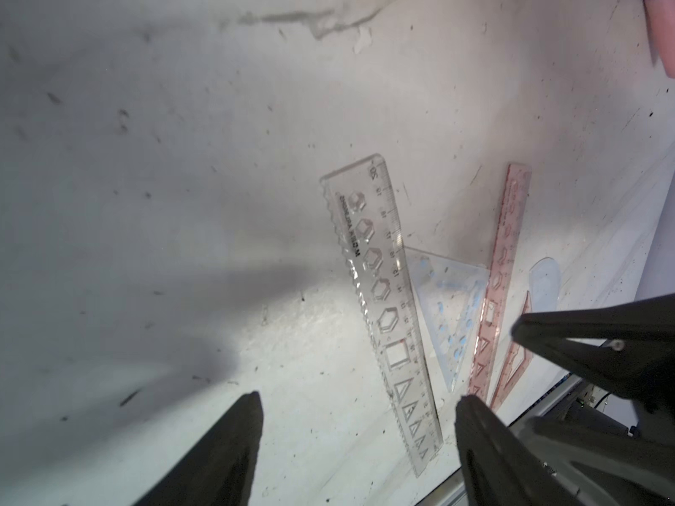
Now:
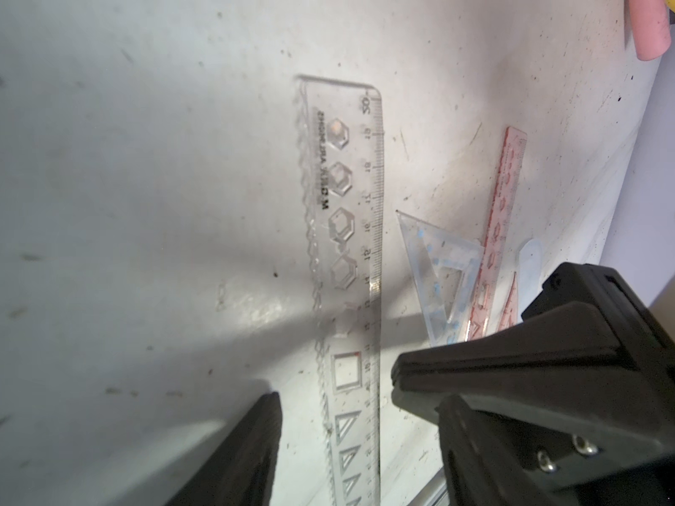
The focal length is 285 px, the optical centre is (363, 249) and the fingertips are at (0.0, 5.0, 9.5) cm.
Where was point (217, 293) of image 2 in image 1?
[262, 313]
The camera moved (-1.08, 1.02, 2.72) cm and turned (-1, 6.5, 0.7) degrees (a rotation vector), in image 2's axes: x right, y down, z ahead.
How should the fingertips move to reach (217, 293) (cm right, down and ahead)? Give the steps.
Match in image 1: (262, 313)
Lens distortion: small, but non-square pixels can throw off triangulation
Estimated depth ≈ 7.6 cm
Right of the camera = (x - centre x) * depth / focal length = (217 - 363) * 7.6 / 285 = -3.9 cm
Down from the camera = (y - centre y) * depth / focal length = (293 - 249) * 7.6 / 285 = 1.2 cm
Offset = (right, down, depth) - fingertips = (-3.9, 1.2, 7.6) - (0.0, 5.0, 9.5) = (-3.9, -3.8, -1.9) cm
If I closed now, would that point be between the fingertips? no
